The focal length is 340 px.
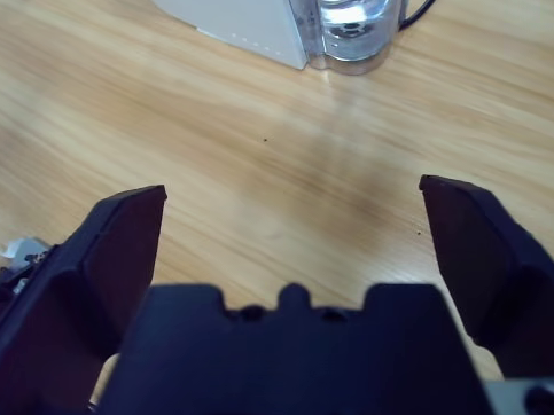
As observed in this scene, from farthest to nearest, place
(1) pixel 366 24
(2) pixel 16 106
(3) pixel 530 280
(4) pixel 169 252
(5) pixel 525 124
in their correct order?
(2) pixel 16 106, (4) pixel 169 252, (5) pixel 525 124, (1) pixel 366 24, (3) pixel 530 280

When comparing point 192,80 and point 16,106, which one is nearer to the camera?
point 192,80

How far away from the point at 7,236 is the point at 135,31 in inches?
10.41

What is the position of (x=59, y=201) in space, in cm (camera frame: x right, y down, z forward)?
(-23.1, -0.7, 37.1)

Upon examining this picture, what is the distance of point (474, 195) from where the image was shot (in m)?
0.090

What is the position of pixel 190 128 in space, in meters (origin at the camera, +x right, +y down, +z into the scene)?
(-0.086, -0.078, 0.343)

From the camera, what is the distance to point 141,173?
35.1 centimetres

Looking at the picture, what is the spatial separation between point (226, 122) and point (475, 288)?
0.288m

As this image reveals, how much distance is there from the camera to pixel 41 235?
37.2cm

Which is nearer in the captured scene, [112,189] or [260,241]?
[260,241]

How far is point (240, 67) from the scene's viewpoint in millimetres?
338

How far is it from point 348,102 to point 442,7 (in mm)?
118

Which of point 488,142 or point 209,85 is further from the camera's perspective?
point 209,85

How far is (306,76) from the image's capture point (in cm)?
32.0

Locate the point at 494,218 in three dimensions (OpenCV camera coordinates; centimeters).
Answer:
(5.4, 0.3, 8.1)

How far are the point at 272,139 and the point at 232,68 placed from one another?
8.7 centimetres

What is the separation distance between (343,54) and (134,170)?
23.1 centimetres

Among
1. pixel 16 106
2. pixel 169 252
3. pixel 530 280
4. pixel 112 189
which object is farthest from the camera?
pixel 16 106

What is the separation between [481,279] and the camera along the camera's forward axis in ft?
0.273

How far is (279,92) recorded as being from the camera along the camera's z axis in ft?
1.066

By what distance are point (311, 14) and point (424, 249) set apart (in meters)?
0.202

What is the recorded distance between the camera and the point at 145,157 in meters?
0.352

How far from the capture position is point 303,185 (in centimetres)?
30.9
